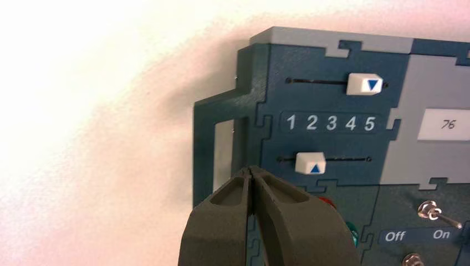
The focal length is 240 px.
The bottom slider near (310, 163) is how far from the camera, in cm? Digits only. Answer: 16.2
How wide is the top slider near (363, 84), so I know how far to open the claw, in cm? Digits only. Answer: 1.4
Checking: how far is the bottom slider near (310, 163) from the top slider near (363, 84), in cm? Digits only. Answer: 6.0
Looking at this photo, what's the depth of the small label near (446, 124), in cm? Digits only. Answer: 18.5
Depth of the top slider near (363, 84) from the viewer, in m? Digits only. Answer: 0.148
